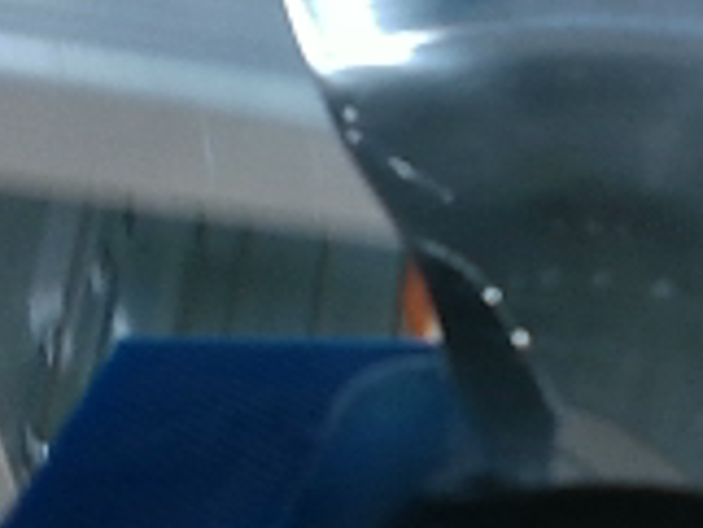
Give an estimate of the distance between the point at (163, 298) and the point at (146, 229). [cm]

1.6 centimetres

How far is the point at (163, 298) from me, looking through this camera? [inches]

11.7 inches

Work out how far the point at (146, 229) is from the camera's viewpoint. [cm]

30.0 centimetres

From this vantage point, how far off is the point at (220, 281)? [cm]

29.8 centimetres

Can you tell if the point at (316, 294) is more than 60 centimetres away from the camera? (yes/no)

no

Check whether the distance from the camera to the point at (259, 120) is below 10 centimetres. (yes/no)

no

